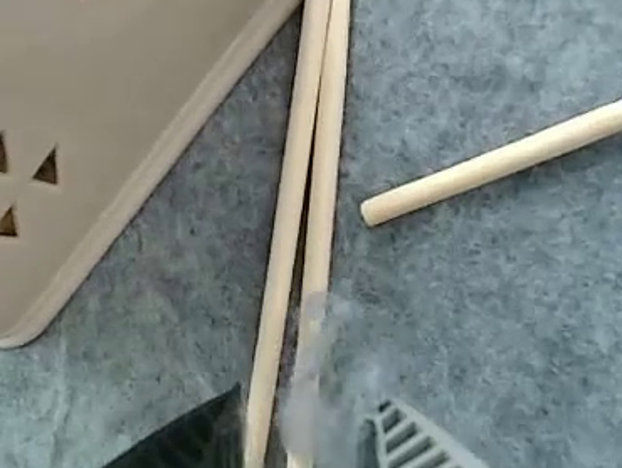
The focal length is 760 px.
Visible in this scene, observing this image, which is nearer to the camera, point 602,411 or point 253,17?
point 602,411

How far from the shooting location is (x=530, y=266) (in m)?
0.156

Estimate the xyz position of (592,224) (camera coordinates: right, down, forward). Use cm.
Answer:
(5.5, -0.2, 15.3)

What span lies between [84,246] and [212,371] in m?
0.045

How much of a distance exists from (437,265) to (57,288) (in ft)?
0.312

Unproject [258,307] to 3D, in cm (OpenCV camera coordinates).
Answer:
(-1.2, 1.7, 17.5)

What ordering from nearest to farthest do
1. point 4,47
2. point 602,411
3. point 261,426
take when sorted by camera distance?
point 4,47
point 602,411
point 261,426

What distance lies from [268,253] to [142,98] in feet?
0.145

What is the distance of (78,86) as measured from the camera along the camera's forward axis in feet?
0.486

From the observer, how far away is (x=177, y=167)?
0.186 meters

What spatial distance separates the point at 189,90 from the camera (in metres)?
0.177

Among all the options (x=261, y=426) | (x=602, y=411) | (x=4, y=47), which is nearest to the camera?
(x=4, y=47)

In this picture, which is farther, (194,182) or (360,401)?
(194,182)

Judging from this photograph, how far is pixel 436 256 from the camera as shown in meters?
0.163

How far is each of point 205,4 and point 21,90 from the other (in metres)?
0.044

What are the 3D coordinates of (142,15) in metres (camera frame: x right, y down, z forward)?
(-0.033, -0.042, 0.148)

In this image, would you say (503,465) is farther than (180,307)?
No

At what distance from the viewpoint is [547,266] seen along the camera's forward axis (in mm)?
155

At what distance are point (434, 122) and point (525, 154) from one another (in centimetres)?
2.1

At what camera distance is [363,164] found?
171 mm

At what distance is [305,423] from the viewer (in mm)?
165

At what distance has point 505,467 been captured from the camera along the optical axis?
154 mm

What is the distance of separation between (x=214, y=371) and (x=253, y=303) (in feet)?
0.062
